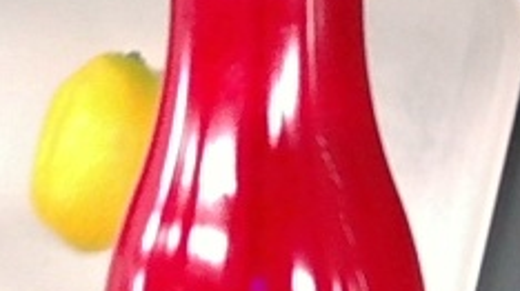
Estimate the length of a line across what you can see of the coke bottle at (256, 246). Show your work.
True span ≈ 3.9 cm
Endpoints: (118, 246), (414, 246)
Span in pixels = 414 - 118 = 296 px
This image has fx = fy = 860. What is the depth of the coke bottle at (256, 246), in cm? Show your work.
Distance from the camera = focal length · true span / span in pixels = 860 · 3.9 / 296 = 11.3 cm
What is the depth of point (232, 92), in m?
0.10
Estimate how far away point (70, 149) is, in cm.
31.2
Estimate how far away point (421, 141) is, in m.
0.35
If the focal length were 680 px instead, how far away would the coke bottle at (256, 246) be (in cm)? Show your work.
Distance from the camera = focal length · true span / span in pixels = 680 · 3.9 / 296 = 9.0 cm
